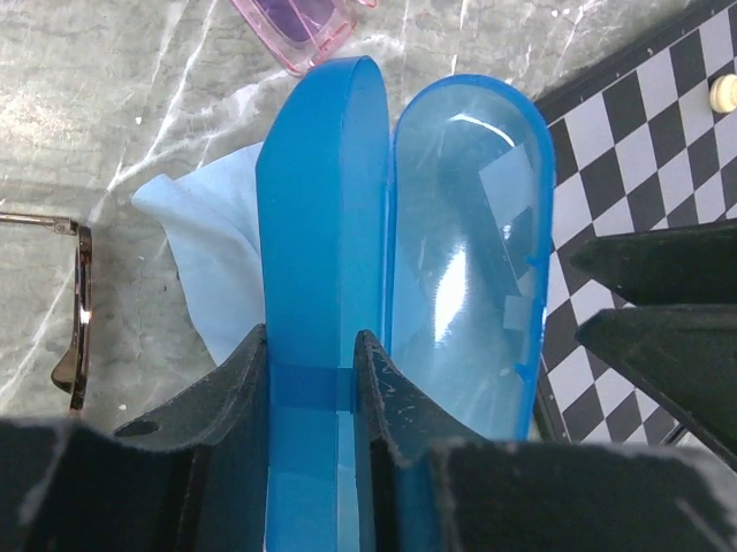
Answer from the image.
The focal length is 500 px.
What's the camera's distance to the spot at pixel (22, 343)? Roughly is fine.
19 cm

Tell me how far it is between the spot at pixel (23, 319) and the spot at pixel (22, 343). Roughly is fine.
1 cm

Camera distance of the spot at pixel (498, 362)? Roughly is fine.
18 cm

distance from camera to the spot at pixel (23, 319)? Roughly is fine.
19 cm

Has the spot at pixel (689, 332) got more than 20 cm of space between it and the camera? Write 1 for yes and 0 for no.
0

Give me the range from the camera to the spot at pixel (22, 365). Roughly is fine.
19 cm

